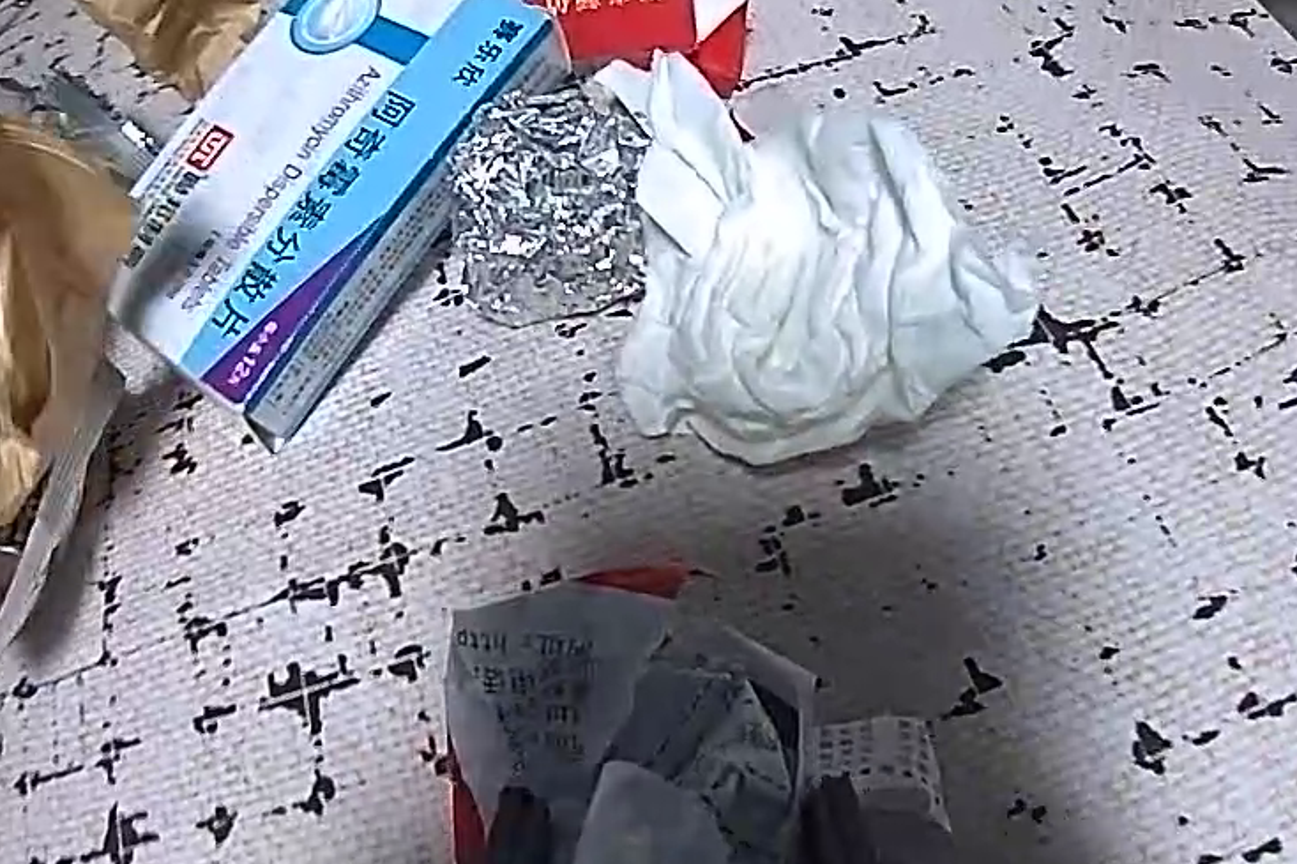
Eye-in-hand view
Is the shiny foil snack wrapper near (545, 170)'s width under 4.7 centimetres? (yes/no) Yes.
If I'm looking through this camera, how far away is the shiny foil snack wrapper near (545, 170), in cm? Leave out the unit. 20.1
